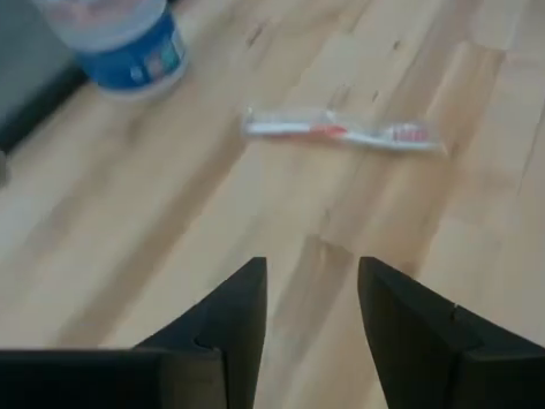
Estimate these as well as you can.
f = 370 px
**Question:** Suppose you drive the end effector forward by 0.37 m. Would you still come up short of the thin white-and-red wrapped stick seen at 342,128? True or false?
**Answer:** False

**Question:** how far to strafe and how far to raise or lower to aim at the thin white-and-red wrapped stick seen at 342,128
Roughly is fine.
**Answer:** Shift 0.04 m right and 0.00 m up.

